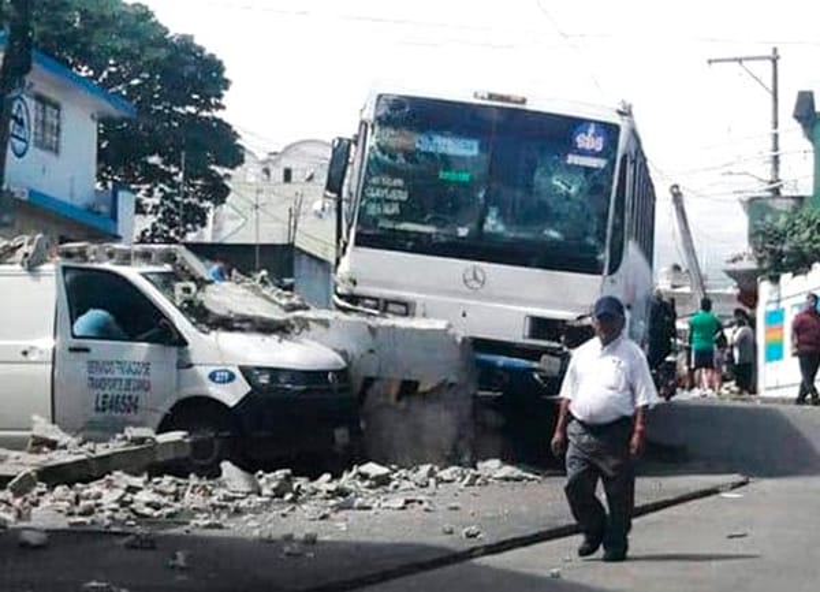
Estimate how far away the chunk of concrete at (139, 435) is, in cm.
1289.5
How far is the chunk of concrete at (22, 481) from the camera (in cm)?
1167.2
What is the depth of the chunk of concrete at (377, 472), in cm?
1336.7
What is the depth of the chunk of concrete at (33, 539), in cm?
1010.2
